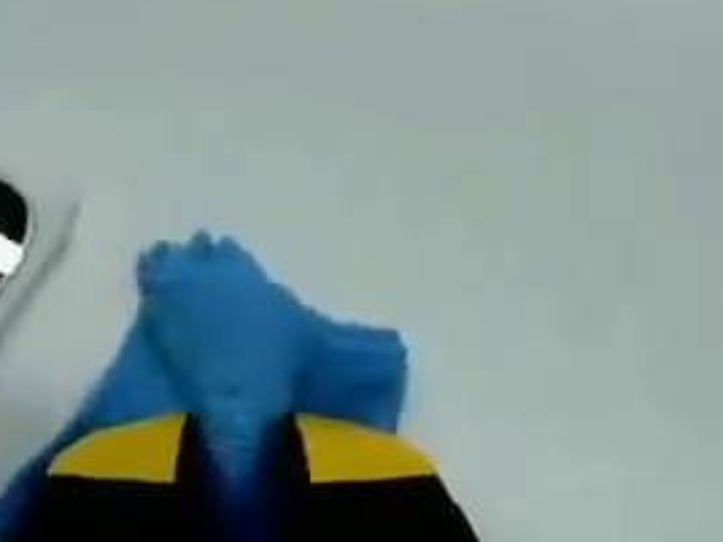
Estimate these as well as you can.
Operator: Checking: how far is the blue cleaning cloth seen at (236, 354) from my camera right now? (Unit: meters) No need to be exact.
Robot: 0.12
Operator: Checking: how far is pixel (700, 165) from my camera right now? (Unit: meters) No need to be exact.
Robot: 0.19
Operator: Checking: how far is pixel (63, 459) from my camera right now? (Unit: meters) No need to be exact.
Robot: 0.08
